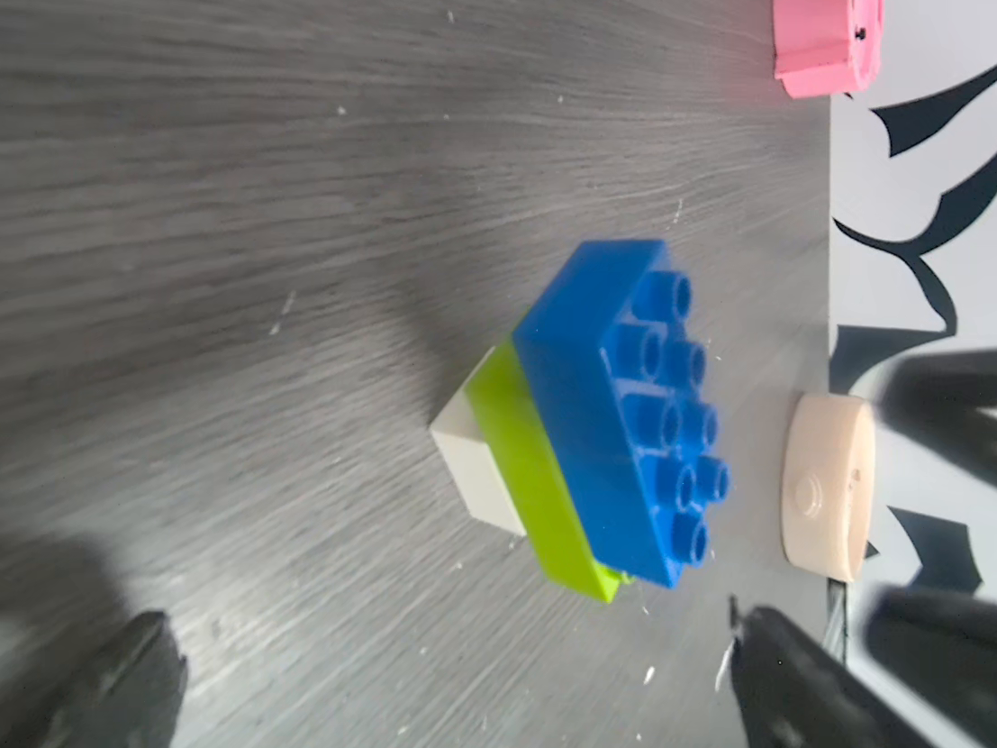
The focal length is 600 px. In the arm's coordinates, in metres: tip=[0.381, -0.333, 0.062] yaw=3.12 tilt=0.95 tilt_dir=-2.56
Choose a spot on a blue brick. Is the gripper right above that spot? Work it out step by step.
Blue brick: at (612, 360)
Where the gripper would land: (293, 573)
Gap right in the image ≈ 0.018 m
Gap up in the image ≈ 0.041 m
Image right, in the arm's axes = (cos(yaw), sin(yaw)) = (cos(3.12), sin(3.12)) = (-1.000, 0.022)
Image up, in the arm's axes = (-sin(yaw), cos(yaw)) = (-0.022, -1.000)
Move = gap right × image right + gap up × image up = 0.018 × (-1.000, 0.022) + 0.041 × (-0.022, -1.000) = (-0.019, -0.041) m
Goal = tip + move = (0.381, -0.333) + (-0.019, -0.041) = (0.362, -0.374) m
Distance to move = √((-0.019)² + (-0.041)²) = 0.045 m
Lined up (within 0.02 m)? 0.045 ≥ 0.02, so no
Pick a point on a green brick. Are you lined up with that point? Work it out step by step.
Green brick: at (552, 544)
Where the gripper would land: (293, 573)
Gap right in the image ≈ 0.051 m
Gap up in the image ≈ -0.002 m
Image right, in the arm's axes = (cos(yaw), sin(yaw)) = (cos(3.12), sin(3.12)) = (-1.000, 0.022)
Image up, in the arm's axes = (-sin(yaw), cos(yaw)) = (-0.022, -1.000)
Move = gap right × image right + gap up × image up = 0.051 × (-1.000, 0.022) + (-0.002) × (-0.022, -1.000) = (-0.051, 0.003) m
Goal = tip + move = (0.381, -0.333) + (-0.051, 0.003) = (0.330, -0.330) m
Distance to move = √((-0.051)² + 0.003²) = 0.051 m
Lined up (within 0.02 m)? 0.051 ≥ 0.02, so no
